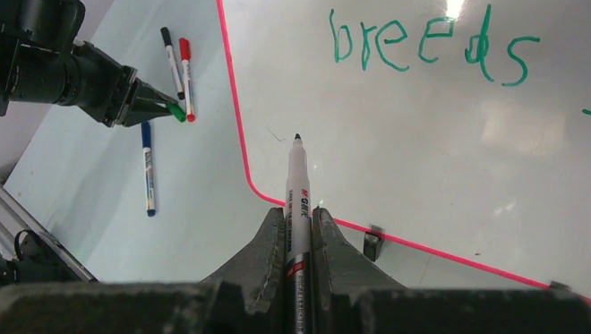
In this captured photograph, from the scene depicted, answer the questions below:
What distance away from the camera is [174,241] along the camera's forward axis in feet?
1.593

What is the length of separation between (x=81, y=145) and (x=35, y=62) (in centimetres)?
26.6

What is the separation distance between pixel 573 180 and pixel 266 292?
10.41 inches

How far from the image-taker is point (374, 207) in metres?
0.351

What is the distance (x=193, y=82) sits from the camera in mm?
553

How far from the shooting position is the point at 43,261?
548mm

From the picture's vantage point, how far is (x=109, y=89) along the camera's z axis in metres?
0.454

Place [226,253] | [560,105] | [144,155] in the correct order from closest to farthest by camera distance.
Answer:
[560,105], [226,253], [144,155]

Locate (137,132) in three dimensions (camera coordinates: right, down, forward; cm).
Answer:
(-23.2, -5.0, 57.0)

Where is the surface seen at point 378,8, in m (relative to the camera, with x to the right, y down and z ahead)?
(0.058, -0.112, 0.271)

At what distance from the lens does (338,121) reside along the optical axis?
1.093 feet

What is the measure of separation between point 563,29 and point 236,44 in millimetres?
245

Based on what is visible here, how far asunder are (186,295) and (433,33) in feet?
0.874

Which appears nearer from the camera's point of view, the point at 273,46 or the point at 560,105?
the point at 560,105

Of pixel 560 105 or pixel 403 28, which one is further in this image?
pixel 403 28

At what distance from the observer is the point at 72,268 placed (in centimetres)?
53.9

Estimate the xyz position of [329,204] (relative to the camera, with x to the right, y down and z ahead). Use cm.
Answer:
(3.4, 3.7, 37.9)

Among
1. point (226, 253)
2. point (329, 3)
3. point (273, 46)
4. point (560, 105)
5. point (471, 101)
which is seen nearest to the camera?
point (560, 105)

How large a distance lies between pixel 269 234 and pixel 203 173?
0.404 m

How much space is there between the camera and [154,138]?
55.2 centimetres

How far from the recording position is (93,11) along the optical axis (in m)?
0.732

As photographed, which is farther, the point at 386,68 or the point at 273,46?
the point at 273,46

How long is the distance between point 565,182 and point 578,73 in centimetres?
7.5
